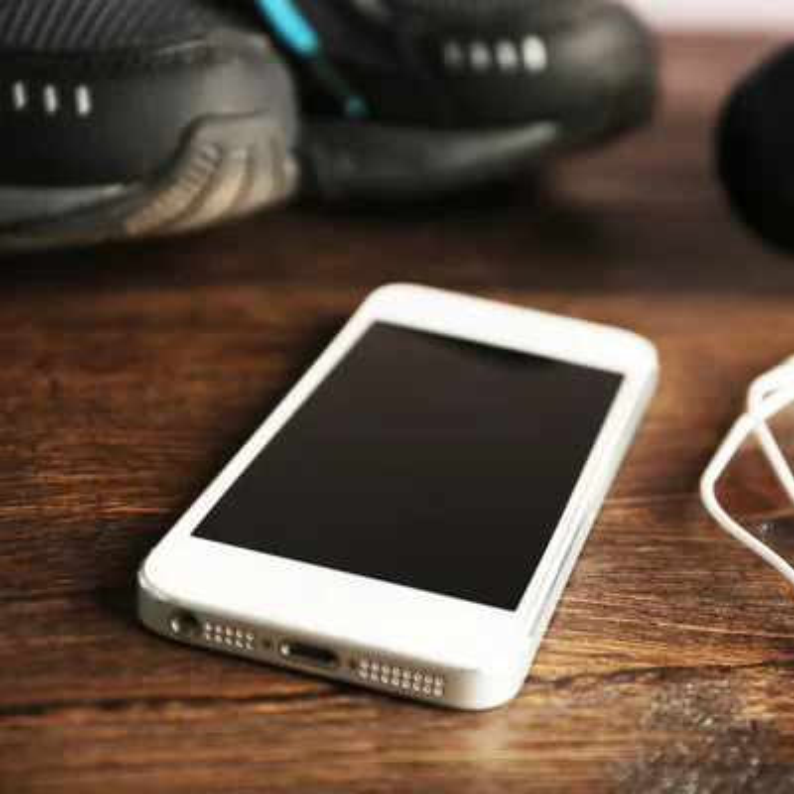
1. Looking at the picture, what's the actual width of the phone screen near x=423, y=467? (in cm)
4.8 cm.
2. Before I do anything, I need to know how wide the white smartphone is. (in cm)
6.2 cm.
3. Is the shoe sole near x=443, y=151 or the white smartphone the nearer one?
The white smartphone.
4. Distance of the phone screen near x=423, y=467 from the lens? (in cm)
33.8 cm.
